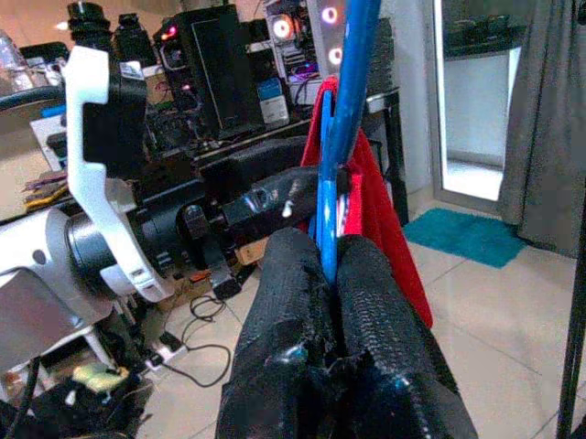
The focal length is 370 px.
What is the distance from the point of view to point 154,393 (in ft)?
3.851

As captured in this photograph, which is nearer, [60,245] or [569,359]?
[60,245]

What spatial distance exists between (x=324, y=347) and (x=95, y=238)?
0.154 meters

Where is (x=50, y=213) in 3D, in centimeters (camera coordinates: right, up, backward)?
(-11.7, 0.0, -17.8)

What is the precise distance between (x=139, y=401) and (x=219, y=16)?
48.60 inches

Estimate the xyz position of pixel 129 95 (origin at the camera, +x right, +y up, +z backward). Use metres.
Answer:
(-0.062, 0.045, -0.139)

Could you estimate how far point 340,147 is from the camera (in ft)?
0.281

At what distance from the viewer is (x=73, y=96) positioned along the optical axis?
131 millimetres

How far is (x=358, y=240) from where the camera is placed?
0.089 metres

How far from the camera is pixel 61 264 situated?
0.171 m

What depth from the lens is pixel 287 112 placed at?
4.621 ft

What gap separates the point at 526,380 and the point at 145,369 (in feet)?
3.813

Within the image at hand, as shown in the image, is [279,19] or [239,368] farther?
[279,19]

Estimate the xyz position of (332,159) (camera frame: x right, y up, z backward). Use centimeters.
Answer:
(1.0, 1.3, -9.0)

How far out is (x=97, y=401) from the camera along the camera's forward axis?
3.558 ft

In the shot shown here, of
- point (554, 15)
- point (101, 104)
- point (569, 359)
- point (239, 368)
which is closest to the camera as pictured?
point (239, 368)

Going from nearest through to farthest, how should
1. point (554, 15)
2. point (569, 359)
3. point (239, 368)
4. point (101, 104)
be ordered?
point (239, 368) < point (101, 104) < point (569, 359) < point (554, 15)

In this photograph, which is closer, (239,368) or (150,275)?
(239,368)

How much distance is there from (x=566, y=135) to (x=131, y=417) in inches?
61.76

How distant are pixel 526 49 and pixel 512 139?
0.911 ft

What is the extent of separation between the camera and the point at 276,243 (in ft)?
0.287

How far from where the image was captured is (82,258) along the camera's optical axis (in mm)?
178
